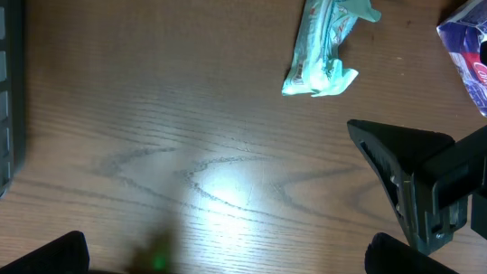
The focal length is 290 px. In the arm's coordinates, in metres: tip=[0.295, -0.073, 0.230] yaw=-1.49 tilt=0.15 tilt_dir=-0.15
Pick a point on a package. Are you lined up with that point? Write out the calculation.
Package: pixel (479, 23)
Spot straight below the gripper: (217, 109)
Error right in the picture ≈ 0.229 m
Error up in the picture ≈ 0.089 m
Picture right, in the arm's axes = (cos(yaw), sin(yaw)) = (cos(-1.49), sin(-1.49)) = (0.081, -0.997)
Picture up, in the arm's axes = (-sin(yaw), cos(yaw)) = (0.997, 0.081)
Move = error right × picture right + error up × picture up = 0.229 × (0.081, -0.997) + 0.089 × (0.997, 0.081) = (0.107, -0.221) m
New position = tip + move = (0.295, -0.073) + (0.107, -0.221) = (0.402, -0.294) m
Distance to move = √(0.107² + (-0.221)²) = 0.246 m
Lined up (within 0.02 m)? 0.246 ≥ 0.02, so no
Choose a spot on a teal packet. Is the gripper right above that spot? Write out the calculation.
Teal packet: pixel (338, 4)
Spot straight below the gripper: (217, 109)
Error right in the picture ≈ 0.100 m
Error up in the picture ≈ 0.101 m
Picture right, in the arm's axes = (cos(yaw), sin(yaw)) = (cos(-1.49), sin(-1.49)) = (0.081, -0.997)
Picture up, in the arm's axes = (-sin(yaw), cos(yaw)) = (0.997, 0.081)
Move = error right × picture right + error up × picture up = 0.100 × (0.081, -0.997) + 0.101 × (0.997, 0.081) = (0.109, -0.092) m
New position = tip + move = (0.295, -0.073) + (0.109, -0.092) = (0.404, -0.165) m
Distance to move = √(0.109² + (-0.092)²) = 0.143 m
Lined up (within 0.02 m)? 0.143 ≥ 0.02, so no
